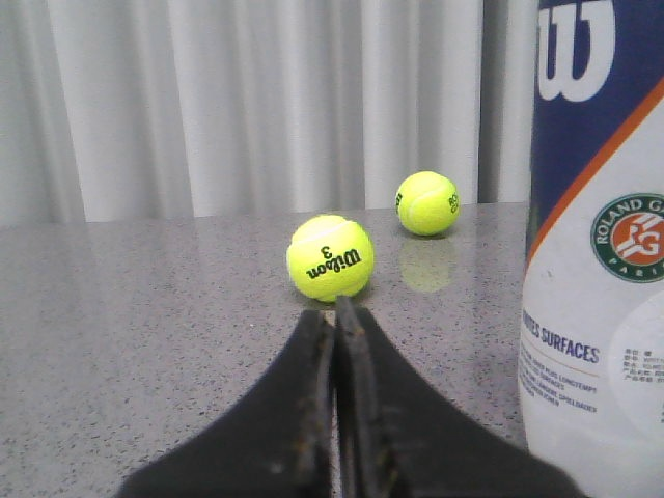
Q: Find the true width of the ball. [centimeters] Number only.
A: 6.6
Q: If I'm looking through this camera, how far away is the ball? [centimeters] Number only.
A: 36.7
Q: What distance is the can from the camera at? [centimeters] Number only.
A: 17.5
